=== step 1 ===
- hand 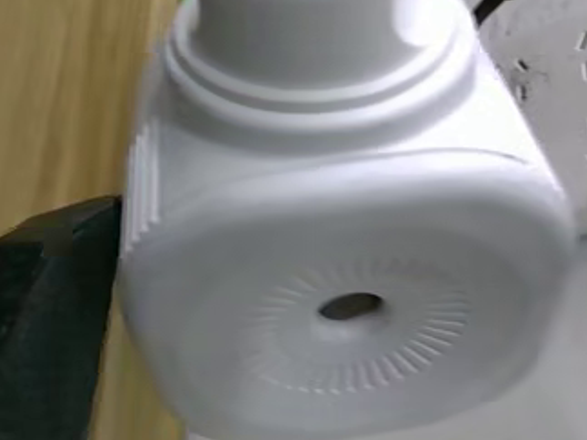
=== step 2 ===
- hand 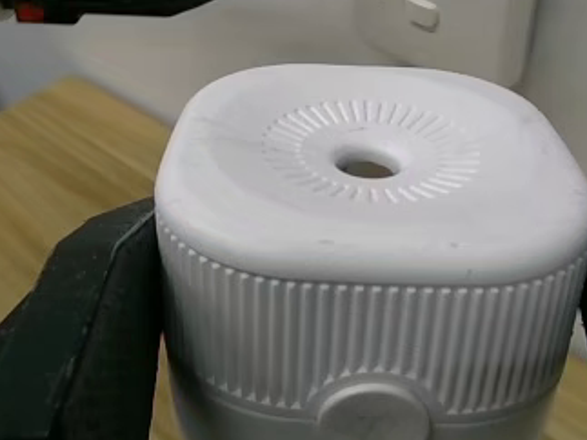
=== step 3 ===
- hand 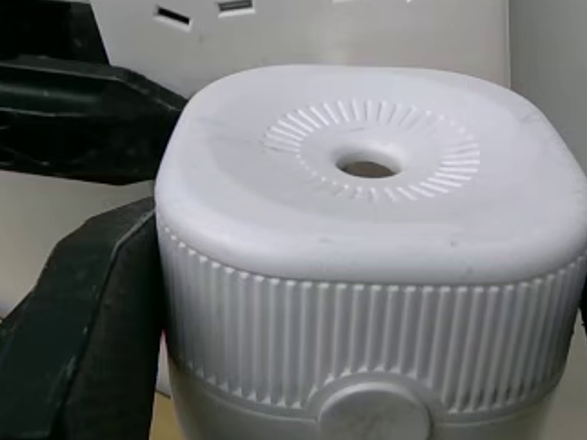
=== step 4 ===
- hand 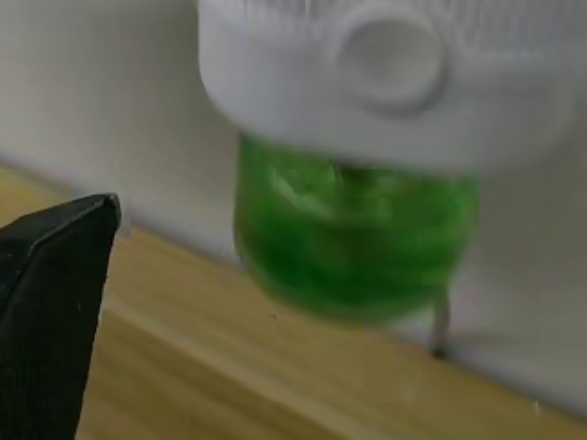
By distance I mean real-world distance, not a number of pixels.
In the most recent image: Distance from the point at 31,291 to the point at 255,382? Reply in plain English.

Taking depth into account, the point at 255,382 and the point at 31,291 are 11.5 inches apart.

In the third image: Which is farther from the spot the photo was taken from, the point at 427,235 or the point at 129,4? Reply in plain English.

Seen from the camera, of the point at 427,235 and the point at 129,4 the further one is the point at 129,4.

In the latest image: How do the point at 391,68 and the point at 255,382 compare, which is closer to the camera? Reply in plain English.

When the point at 391,68 and the point at 255,382 are compared by distance to the camera, the closer is the point at 391,68.

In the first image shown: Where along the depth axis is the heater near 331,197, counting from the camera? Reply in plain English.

From where the picture was taken, the heater near 331,197 is about 3.1 inches away.

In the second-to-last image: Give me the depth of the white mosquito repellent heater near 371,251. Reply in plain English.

Along the camera's viewing axis, the white mosquito repellent heater near 371,251 is 3.0 inches out.

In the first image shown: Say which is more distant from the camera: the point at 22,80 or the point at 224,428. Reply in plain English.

When the point at 22,80 and the point at 224,428 are compared by camera distance, the farther is the point at 22,80.

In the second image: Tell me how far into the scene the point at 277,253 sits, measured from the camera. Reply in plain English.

Looking through the camera, the point at 277,253 is about 3.0 inches away.

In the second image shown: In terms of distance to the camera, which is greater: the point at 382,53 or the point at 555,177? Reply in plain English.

Depth comparison of the point at 382,53 and the point at 555,177: the farther is the point at 382,53.

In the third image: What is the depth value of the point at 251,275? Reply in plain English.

In camera coordinates, the point at 251,275 has a depth of 3.1 inches.

